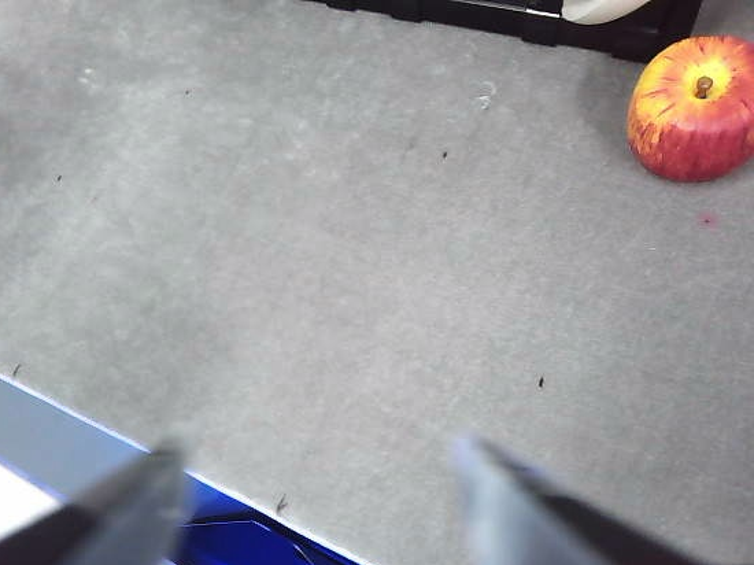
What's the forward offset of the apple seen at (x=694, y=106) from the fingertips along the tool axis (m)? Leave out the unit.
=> 0.24
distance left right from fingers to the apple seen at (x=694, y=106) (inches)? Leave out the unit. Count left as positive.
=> -8
